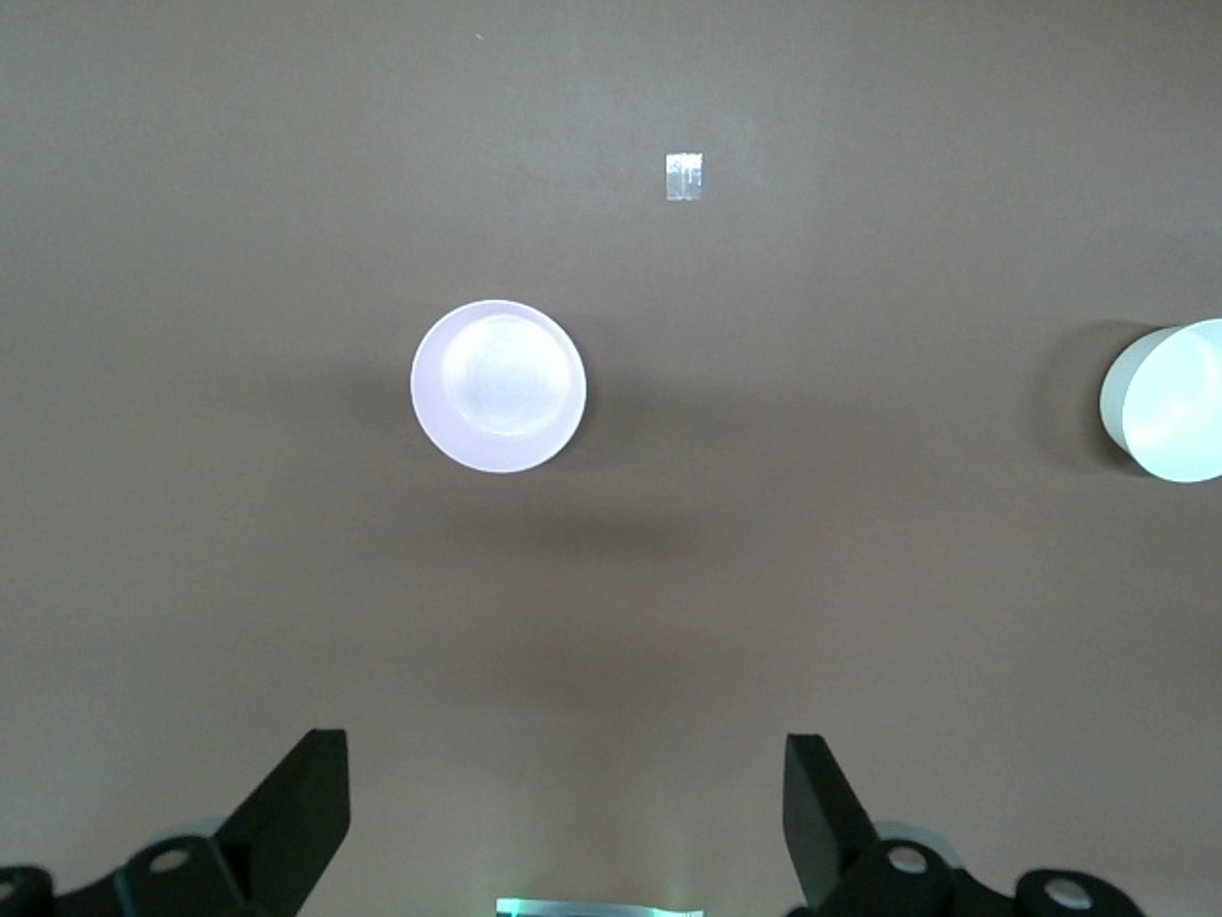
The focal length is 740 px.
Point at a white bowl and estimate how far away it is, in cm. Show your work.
Location: (1169, 402)
Endpoints: (1159, 329), (1159, 478)
Size in the image = 478 - 329 = 149 px
Real size: about 11.5 cm
Distance from the camera = focal length * real size / size in the image = 740 * 11.5 / 149 = 57.1 cm
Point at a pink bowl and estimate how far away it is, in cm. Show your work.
Location: (499, 383)
Endpoints: (411, 386), (587, 386)
Size in the image = 587 - 411 = 176 px
Real size: about 12.4 cm
Distance from the camera = focal length * real size / size in the image = 740 * 12.4 / 176 = 52.1 cm
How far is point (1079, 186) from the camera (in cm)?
52.1
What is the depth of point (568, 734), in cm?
64.2
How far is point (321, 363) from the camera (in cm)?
54.4
